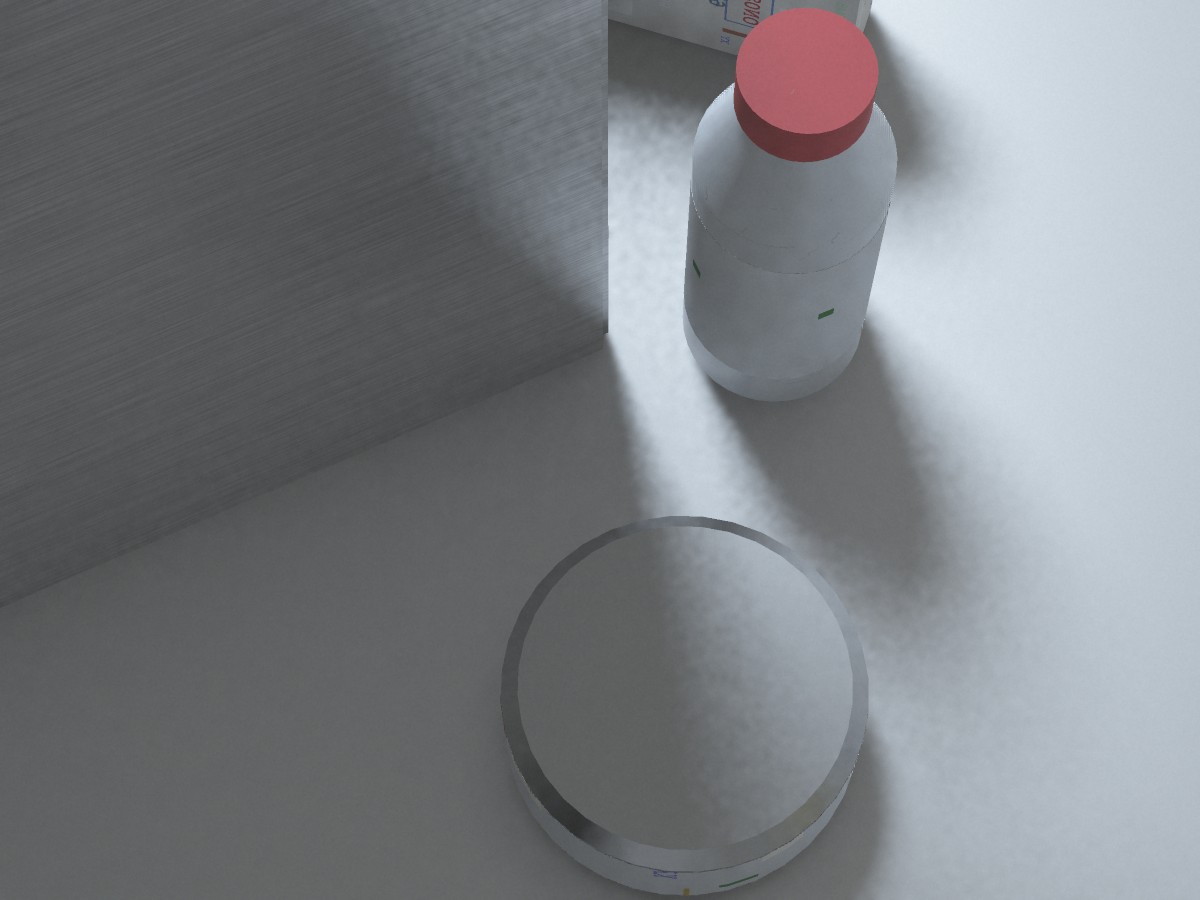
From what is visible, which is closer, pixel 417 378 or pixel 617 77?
pixel 417 378

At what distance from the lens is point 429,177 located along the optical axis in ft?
1.846

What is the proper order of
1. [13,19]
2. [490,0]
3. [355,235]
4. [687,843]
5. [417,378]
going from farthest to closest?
[417,378] → [687,843] → [355,235] → [490,0] → [13,19]

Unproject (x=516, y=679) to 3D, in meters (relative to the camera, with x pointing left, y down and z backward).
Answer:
(0.019, 0.053, -0.624)

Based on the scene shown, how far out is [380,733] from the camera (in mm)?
655

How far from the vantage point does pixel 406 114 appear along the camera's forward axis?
53.4 centimetres

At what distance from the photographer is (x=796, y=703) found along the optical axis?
62.1cm

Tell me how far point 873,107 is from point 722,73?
0.423ft

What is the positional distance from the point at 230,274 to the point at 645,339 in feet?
0.514

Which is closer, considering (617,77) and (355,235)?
(355,235)

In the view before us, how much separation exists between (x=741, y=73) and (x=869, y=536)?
0.147m

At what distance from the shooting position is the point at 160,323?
1.862 feet

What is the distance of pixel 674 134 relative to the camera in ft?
2.336

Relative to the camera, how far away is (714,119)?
0.600m

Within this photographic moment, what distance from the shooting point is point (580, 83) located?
555mm

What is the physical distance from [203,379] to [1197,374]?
0.833 ft

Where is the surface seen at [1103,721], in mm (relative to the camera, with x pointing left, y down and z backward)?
(-121, 66, -655)

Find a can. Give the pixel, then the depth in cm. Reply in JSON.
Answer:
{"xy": [683, 704], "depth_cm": 62.1}
